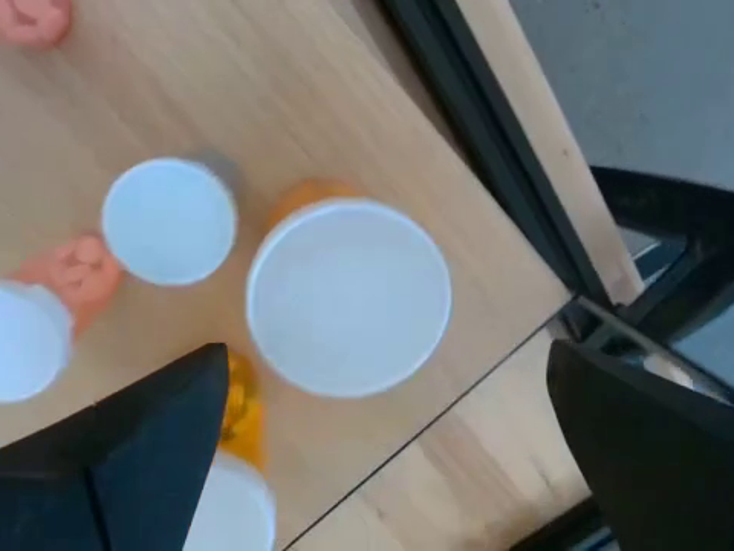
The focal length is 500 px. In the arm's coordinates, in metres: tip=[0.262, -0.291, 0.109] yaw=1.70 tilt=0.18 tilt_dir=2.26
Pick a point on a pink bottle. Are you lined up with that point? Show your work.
Pink bottle: pixel (3, 25)
Spot straight below the gripper: (381, 346)
Error right in the image ~ -0.095 m
Error up in the image ~ 0.078 m
Image right, in the arm's axes = (cos(yaw), sin(yaw)) = (cos(1.70), sin(1.70)) = (-0.129, 0.992)
Image up, in the arm's axes = (-sin(yaw), cos(yaw)) = (-0.992, -0.129)
Move = error right * image right + error up * image up = -0.095 * (-0.129, 0.992) + 0.078 * (-0.992, -0.129) = (-0.065, -0.104) m
Target = tip + move = (0.262, -0.291) + (-0.065, -0.104) = (0.197, -0.395) m
Length of the move = sqrt((-0.065)**2 + (-0.104)**2) = 0.123 m
Lined up (within 0.02 m)? 0.123 >= 0.02, so no
